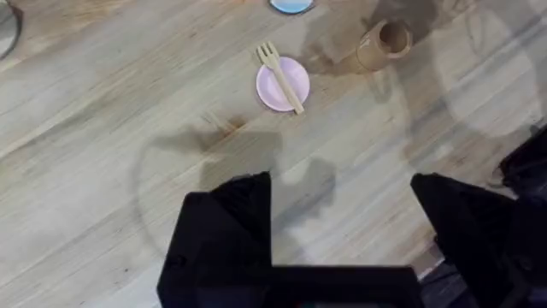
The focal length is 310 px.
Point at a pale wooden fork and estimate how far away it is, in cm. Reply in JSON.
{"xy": [268, 55], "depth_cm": 45.5}
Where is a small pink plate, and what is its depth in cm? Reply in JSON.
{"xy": [270, 92], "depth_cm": 45.5}
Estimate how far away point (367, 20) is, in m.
0.489
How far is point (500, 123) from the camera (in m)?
0.526
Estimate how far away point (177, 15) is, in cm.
44.0
